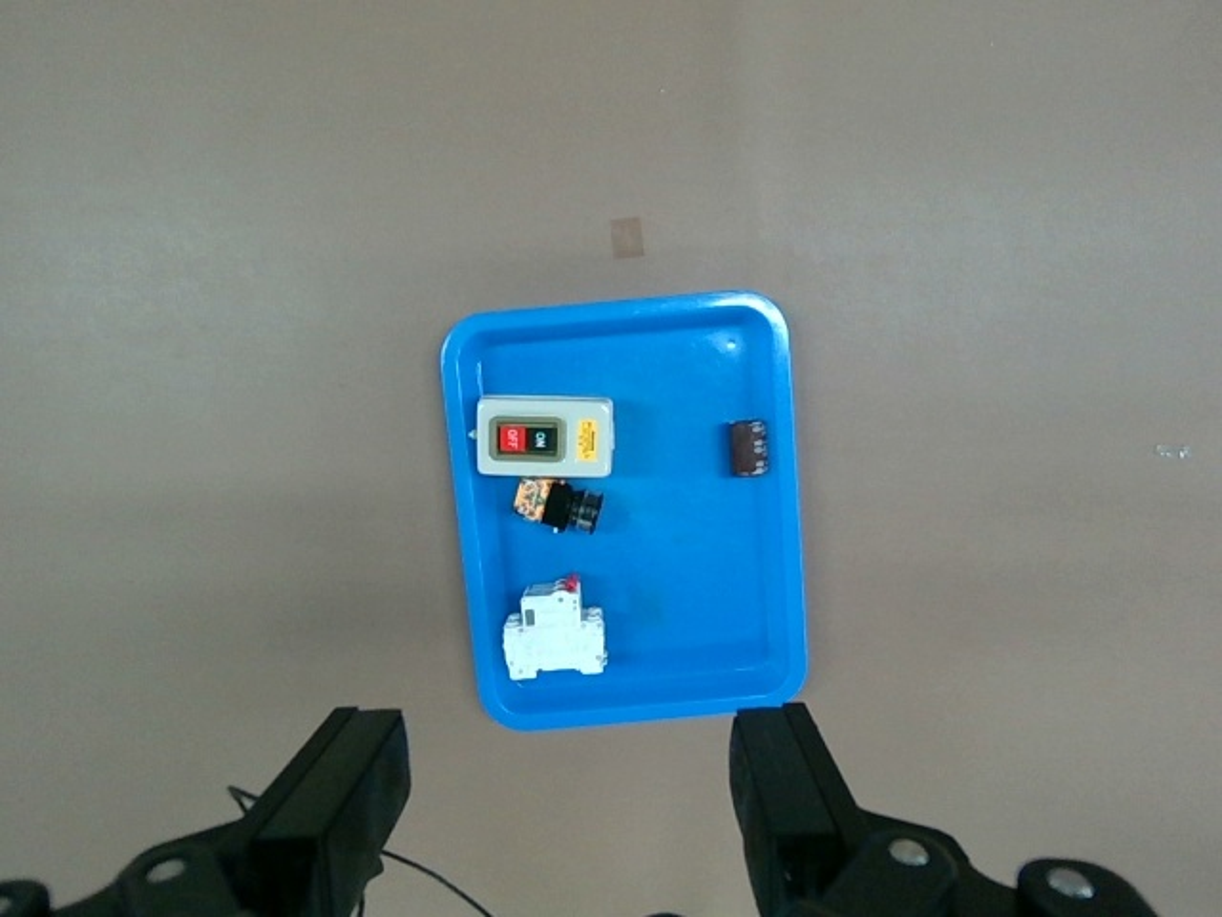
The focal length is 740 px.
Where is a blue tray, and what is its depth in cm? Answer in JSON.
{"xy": [690, 564], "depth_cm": 60.6}
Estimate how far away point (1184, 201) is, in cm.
57.2
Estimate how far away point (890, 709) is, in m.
0.63
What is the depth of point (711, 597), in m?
0.61
